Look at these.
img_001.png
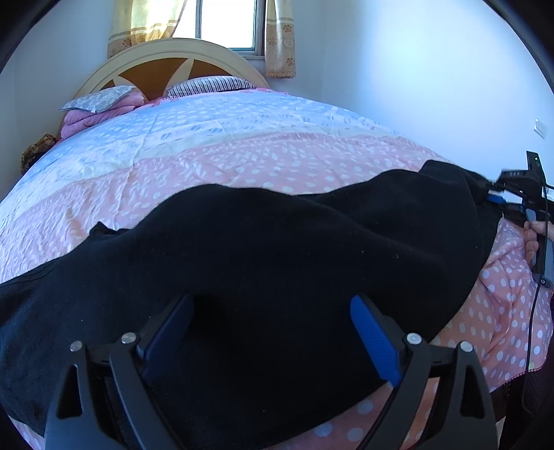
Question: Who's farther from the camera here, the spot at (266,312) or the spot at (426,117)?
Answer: spot at (426,117)

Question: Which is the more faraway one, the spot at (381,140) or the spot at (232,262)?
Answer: spot at (381,140)

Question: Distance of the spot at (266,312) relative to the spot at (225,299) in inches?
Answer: 0.9

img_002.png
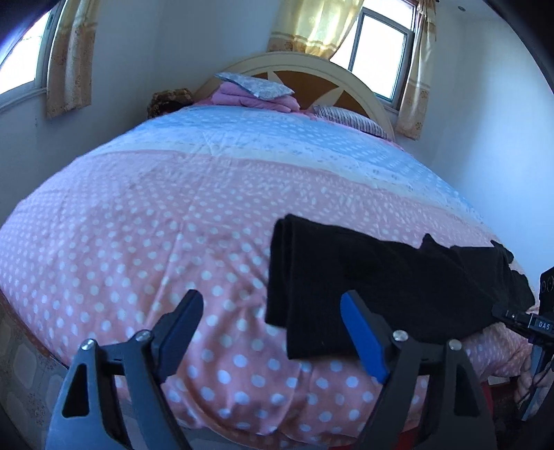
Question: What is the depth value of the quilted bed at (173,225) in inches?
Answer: 8.9

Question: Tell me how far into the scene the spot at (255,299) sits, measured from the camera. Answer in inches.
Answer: 6.9

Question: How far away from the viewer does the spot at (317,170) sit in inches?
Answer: 17.1

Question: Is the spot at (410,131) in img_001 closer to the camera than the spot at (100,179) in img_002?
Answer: nope

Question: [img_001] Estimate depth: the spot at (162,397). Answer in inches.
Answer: 2.9

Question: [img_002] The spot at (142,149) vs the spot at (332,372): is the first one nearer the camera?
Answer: nope

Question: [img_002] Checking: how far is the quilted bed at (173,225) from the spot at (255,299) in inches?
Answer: 5.1

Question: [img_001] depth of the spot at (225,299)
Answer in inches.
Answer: 4.1

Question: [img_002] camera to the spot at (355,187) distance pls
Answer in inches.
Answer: 16.5

